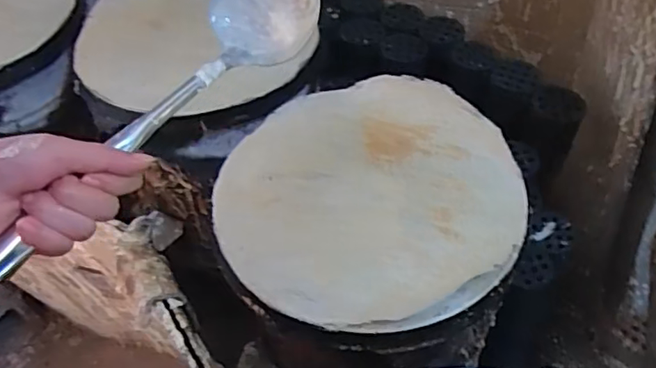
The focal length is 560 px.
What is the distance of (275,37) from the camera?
47.9 centimetres

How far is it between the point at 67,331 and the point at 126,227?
96.3cm

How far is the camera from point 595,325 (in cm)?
143.9

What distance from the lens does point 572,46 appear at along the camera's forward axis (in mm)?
1602

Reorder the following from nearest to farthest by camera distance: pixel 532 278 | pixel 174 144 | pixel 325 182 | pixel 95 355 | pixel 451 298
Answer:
pixel 451 298, pixel 325 182, pixel 174 144, pixel 532 278, pixel 95 355

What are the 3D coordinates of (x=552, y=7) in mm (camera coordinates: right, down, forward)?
(631, -495, 1533)

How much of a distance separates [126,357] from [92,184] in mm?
1323

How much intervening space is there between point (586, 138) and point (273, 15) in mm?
998

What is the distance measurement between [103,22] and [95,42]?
7.2cm

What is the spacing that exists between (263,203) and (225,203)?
0.154 feet

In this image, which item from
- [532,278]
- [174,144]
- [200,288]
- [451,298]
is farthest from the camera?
[200,288]

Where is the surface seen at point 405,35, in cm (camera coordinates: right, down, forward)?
(17.2, -32.2, 121.1)

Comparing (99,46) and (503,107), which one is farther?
(503,107)

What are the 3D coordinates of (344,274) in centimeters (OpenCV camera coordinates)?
(1.9, 10.2, 61.7)

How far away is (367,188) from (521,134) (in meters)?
0.501

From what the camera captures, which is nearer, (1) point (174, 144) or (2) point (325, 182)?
(2) point (325, 182)

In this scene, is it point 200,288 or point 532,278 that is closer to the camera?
point 532,278

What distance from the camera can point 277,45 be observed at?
47.7cm

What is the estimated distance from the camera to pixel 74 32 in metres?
1.011

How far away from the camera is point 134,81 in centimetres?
88.2

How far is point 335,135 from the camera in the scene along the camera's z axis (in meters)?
0.780

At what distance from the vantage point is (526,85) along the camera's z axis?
107.5 cm

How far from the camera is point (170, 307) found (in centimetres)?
71.3
